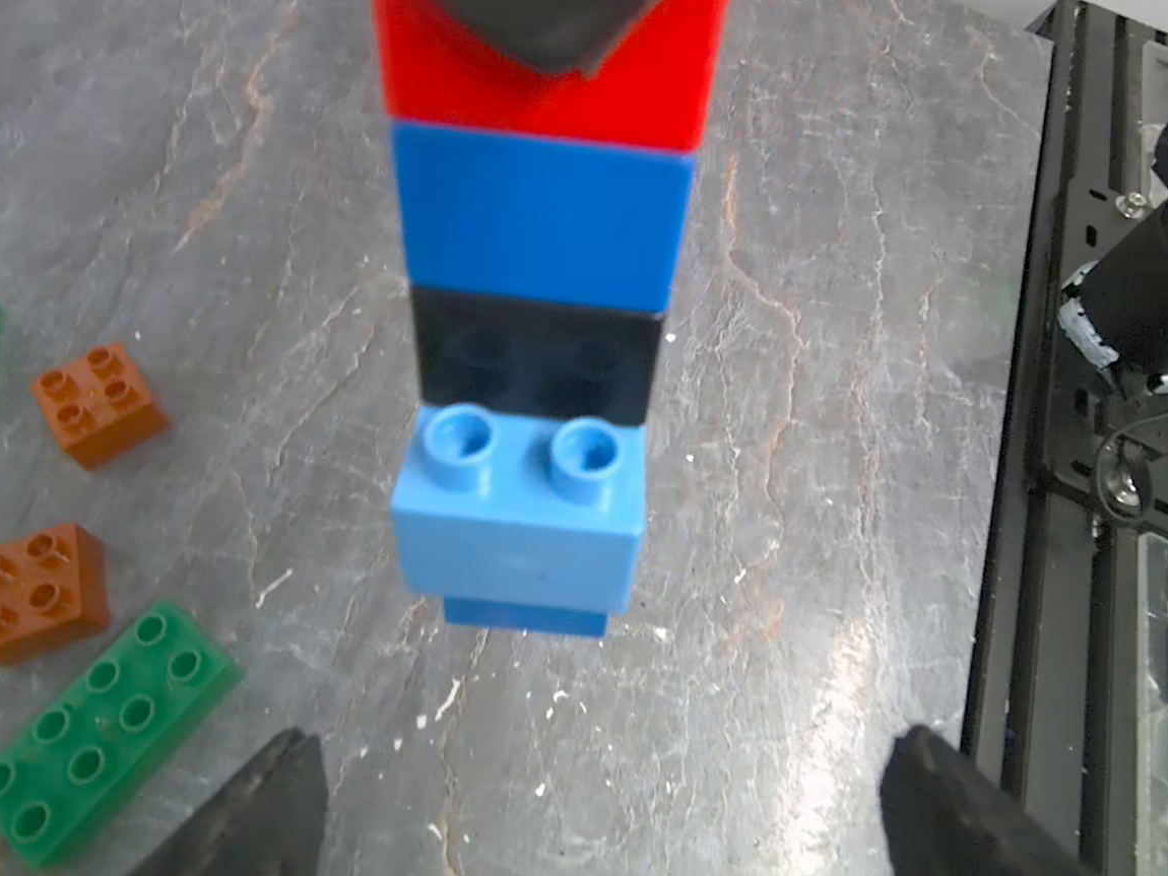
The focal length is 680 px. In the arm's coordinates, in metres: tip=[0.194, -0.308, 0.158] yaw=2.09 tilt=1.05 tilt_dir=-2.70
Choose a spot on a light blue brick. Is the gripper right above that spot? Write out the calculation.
Light blue brick: pixel (521, 494)
Going straight down, the gripper lands at: (539, 806)
Gap right in the picture ≈ -0.013 m
Gap up in the picture ≈ 0.025 m
Picture right, in the arm's axes = (cos(yaw), sin(yaw)) = (cos(2.09), sin(2.09)) = (-0.496, 0.868)
Picture up, in the arm's axes = (-sin(yaw), cos(yaw)) = (-0.868, -0.496)
Move = gap right · picture right + gap up · picture up = -0.013 · (-0.496, 0.868) + 0.025 · (-0.868, -0.496) = (-0.015, -0.024) m
Goal = tip + move = (0.194, -0.308) + (-0.015, -0.024) = (0.179, -0.332) m
Length of the move = √((-0.015)² + (-0.024)²) = 0.028 m
Lined up (within 0.02 m)? 0.028 ≥ 0.02, so no
